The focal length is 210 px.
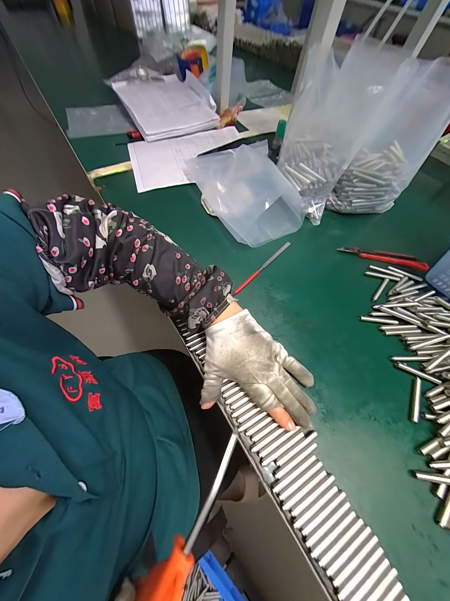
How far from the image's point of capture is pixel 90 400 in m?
0.206

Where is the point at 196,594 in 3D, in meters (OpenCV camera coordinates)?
(-0.080, 0.816, 0.593)

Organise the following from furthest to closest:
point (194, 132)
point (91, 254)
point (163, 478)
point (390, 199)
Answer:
point (194, 132) → point (390, 199) → point (163, 478) → point (91, 254)

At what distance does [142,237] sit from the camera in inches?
9.02

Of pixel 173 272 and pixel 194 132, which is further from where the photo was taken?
pixel 194 132

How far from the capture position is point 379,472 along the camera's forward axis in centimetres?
24.5

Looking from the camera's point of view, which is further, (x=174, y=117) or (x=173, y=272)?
(x=174, y=117)

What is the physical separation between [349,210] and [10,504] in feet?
1.991

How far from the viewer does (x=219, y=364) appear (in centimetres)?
25.0

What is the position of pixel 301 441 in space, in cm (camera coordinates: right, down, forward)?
(8.7, 16.2, 24.6)

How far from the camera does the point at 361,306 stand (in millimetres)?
349

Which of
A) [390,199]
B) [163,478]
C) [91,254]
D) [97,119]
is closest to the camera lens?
[91,254]

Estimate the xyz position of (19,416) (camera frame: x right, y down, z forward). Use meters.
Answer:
(-0.129, 0.072, 0.129)

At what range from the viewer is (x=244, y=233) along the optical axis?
0.363 meters

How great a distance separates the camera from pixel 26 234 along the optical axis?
0.571 ft

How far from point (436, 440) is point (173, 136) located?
787 millimetres

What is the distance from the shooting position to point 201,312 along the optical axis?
9.39 inches

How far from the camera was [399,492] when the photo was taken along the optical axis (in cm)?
23.8

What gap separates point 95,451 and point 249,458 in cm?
15.7

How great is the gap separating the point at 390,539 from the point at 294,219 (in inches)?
18.87

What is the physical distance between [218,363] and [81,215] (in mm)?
214

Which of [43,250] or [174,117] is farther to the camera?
[174,117]

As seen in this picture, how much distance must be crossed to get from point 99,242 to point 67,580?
25.7 centimetres
